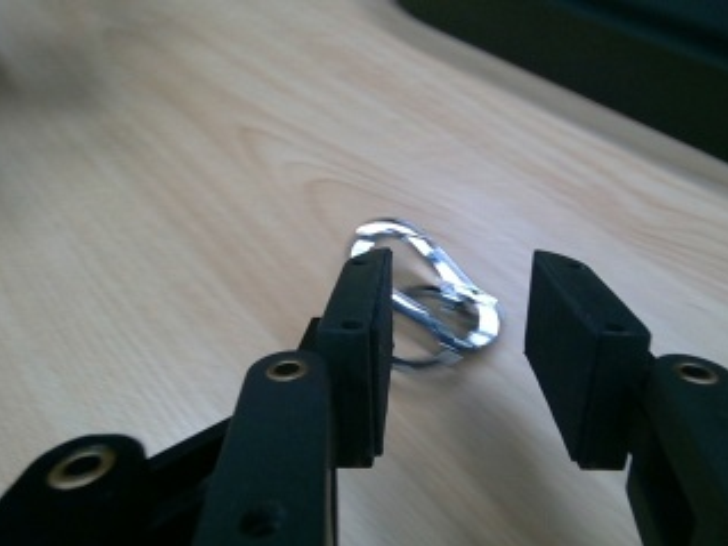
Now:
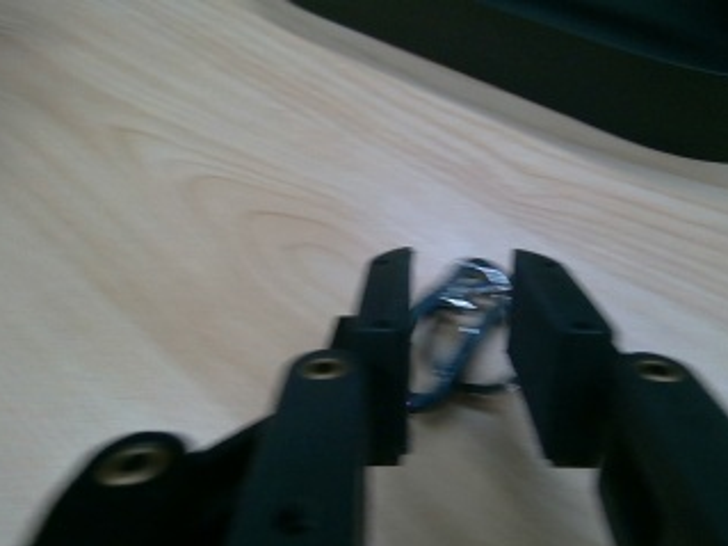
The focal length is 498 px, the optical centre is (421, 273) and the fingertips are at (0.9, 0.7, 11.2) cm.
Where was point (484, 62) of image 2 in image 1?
[613, 89]
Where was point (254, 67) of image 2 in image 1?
[374, 77]
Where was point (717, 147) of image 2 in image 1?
out of view
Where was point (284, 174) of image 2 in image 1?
[404, 185]
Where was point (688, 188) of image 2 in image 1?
out of view
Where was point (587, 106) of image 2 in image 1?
[723, 141]
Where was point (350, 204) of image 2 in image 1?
[470, 219]
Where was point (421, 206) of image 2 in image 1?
[542, 228]
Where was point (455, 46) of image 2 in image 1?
[583, 71]
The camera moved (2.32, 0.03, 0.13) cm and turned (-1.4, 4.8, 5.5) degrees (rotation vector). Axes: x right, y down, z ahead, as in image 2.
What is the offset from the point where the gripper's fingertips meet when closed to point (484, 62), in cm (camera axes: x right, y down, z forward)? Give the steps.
Match in image 1: (613, 89)
Lens distortion: small
Without the rotation = (613, 89) rotated by (1.4, -4.8, -5.5) degrees = (550, 65)
Shift in x = 550 − 484 = 66 px
Pixels from centre = 550 − 421 = 129 px
Depth = (focal length × move right − pixels from centre × move ahead) / shift = (498 × 2.32 − 129 × 0.13) / 66 = (1155.36 − 16.77) / 66 = 1138.59 / 66 = 17.3 cm
Right of the camera = (x − centre x) × depth / focal length = (484 − 421) × 17.3 / 498 = 2.2 cm
Down from the camera = (y − centre y) × depth / focal length = (62 − 273) × 17.3 / 498 = -7.3 cm
Offset = (right, down, depth) − fingertips = (2.2, -7.3, 17.3) − (0.9, 0.7, 11.2) = (1.3, -8.0, 6.1) cm
If I closed now, would that point be between the fingertips? no
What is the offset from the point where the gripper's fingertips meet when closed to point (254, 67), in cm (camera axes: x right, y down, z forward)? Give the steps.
Match in image 1: (374, 77)
Lens distortion: small
Without the rotation = (374, 77) rotated by (1.4, -4.8, -5.5) degrees = (311, 68)
Shift in x = 311 − 254 = 57 px
Pixels from centre = 311 − 421 = -110 px
Depth = (focal length × move right − pixels from centre × move ahead) / shift = (498 × 2.32 − (-110) × 0.13) / 57 = (1155.36 − (-14.3)) / 57 = 1169.66 / 57 = 20.5 cm
Right of the camera = (x − centre x) × depth / focal length = (254 − 421) × 20.5 / 498 = -6.9 cm
Down from the camera = (y − centre y) × depth / focal length = (67 − 273) × 20.5 / 498 = -8.5 cm
Offset = (right, down, depth) − fingertips = (-6.9, -8.5, 20.5) − (0.9, 0.7, 11.2) = (-7.8, -9.2, 9.3) cm
If I closed now, would that point be between the fingertips? no
